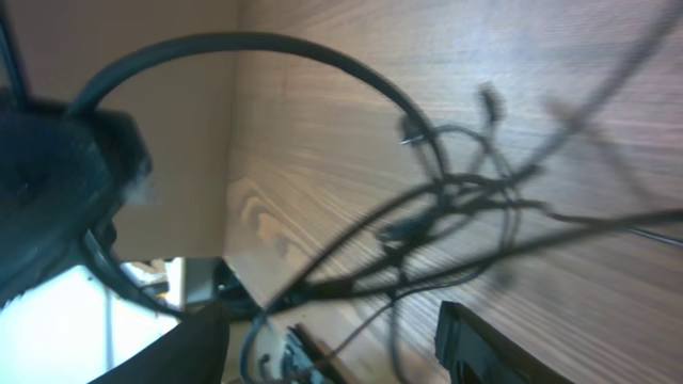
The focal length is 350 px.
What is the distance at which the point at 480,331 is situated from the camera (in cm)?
7.4

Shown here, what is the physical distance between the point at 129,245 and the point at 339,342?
0.556 meters

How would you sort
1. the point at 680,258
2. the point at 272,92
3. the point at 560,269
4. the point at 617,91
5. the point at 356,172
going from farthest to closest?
the point at 272,92, the point at 356,172, the point at 560,269, the point at 617,91, the point at 680,258

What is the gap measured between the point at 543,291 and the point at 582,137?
0.113 m

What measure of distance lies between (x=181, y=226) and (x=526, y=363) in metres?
0.850

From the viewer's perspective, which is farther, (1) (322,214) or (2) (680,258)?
(1) (322,214)

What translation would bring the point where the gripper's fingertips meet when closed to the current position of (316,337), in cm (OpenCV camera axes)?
(-3.2, 18.4, 42.1)

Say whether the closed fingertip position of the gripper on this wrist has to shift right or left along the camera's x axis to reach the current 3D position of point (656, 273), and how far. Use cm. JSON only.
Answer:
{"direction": "right", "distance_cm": 18.7}

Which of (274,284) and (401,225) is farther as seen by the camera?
(274,284)

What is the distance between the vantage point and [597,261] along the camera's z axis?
0.738 feet

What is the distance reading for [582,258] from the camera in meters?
0.232

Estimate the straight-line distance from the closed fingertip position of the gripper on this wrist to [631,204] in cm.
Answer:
21.6

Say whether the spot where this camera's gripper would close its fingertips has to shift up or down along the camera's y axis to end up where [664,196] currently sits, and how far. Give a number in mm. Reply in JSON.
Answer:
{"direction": "up", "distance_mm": 32}

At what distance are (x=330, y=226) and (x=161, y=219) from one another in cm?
49.1

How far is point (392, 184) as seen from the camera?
1.245ft

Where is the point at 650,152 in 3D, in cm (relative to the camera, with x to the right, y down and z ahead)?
(18.5, -2.3, 20.2)

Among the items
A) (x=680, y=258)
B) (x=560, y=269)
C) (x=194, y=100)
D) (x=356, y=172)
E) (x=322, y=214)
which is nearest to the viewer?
(x=680, y=258)

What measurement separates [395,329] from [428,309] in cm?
5.8

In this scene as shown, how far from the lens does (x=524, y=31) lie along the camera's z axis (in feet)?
0.854

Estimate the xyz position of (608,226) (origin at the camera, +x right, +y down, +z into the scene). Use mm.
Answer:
(173, 23, 219)

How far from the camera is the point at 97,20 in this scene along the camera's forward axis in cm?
62.3

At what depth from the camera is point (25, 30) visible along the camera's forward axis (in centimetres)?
57.8

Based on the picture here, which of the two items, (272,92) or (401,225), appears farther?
(272,92)

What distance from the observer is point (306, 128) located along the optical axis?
1.731 ft

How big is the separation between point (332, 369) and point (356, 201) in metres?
0.240

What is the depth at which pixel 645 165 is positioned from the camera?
205 millimetres

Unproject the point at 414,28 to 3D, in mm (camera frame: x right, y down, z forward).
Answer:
(78, -165, 349)
